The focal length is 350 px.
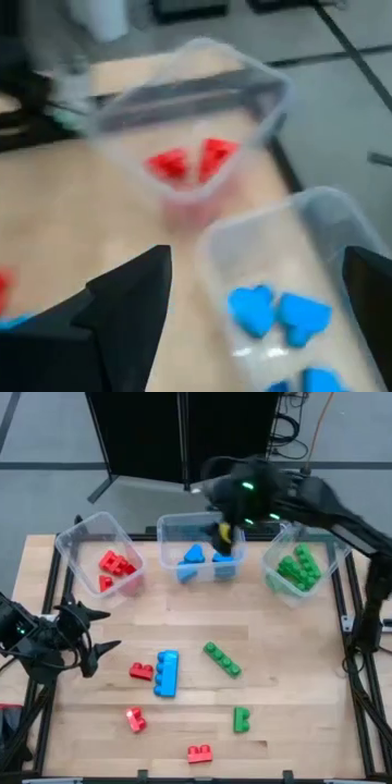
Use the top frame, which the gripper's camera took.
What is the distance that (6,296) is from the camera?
48.4cm

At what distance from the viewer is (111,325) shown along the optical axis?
0.215 feet

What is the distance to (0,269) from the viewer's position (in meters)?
0.505

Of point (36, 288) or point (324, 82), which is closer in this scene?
point (36, 288)

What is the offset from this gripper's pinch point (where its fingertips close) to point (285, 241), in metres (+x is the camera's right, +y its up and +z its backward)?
(0.113, -0.049, -0.406)

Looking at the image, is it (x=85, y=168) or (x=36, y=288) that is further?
(x=85, y=168)

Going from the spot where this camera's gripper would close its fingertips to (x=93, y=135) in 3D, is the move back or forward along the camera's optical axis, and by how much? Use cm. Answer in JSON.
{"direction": "forward", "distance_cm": 32.9}

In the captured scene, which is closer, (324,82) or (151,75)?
(151,75)

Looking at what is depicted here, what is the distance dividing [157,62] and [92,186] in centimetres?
30.9

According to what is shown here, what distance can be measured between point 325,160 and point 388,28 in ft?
4.162

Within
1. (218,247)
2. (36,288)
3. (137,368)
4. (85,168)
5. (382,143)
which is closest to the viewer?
(137,368)

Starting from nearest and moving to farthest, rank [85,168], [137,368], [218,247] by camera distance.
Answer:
[137,368], [218,247], [85,168]

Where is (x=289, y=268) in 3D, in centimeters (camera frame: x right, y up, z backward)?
(13.4, -10.4, -49.1)

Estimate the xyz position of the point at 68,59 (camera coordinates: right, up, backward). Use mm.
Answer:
(-240, 259, -687)

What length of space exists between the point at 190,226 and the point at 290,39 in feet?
6.393

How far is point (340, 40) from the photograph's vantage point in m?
2.105

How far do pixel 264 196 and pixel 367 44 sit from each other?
2.040 m

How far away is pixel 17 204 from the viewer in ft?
1.836

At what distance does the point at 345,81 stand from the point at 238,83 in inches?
62.49

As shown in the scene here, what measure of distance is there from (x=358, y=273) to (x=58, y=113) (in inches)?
23.07

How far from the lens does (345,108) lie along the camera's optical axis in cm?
179.8

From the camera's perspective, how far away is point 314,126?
1.732m

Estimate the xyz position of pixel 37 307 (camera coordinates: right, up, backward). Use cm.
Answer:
(-20.5, -14.6, -47.6)

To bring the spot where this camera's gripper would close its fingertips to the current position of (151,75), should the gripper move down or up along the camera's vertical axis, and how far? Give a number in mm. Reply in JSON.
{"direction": "up", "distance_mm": 188}

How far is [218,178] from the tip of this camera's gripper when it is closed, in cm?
29.3

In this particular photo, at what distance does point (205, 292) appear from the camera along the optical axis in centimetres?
47.9

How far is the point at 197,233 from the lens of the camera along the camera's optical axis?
0.525m
